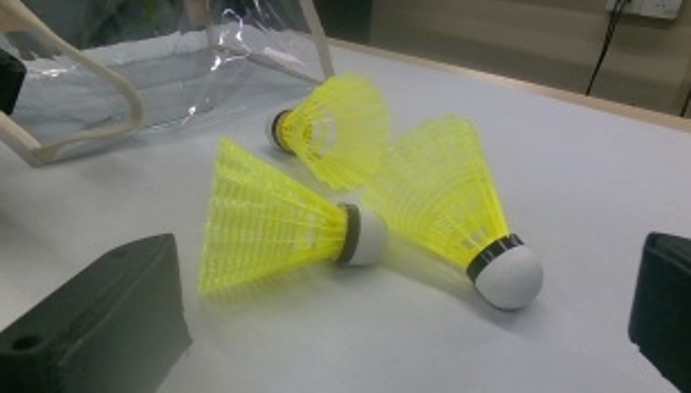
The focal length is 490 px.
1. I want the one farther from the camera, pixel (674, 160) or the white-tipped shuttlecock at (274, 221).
pixel (674, 160)
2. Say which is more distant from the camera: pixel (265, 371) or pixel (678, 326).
pixel (265, 371)
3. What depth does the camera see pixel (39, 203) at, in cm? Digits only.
26.8
